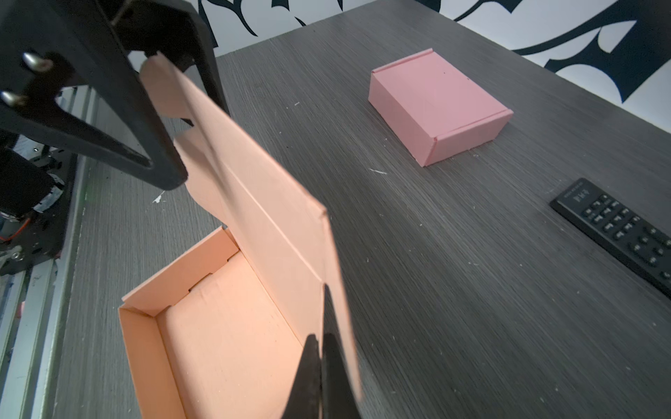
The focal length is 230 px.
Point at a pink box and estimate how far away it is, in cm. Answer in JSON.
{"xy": [439, 111], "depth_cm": 28.4}
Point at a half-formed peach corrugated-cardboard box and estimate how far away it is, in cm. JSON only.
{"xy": [220, 319], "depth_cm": 22.3}
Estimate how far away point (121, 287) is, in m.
0.256
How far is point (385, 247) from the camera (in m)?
0.246
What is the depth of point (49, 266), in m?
0.277
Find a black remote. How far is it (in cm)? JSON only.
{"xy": [583, 205], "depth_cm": 22.4}
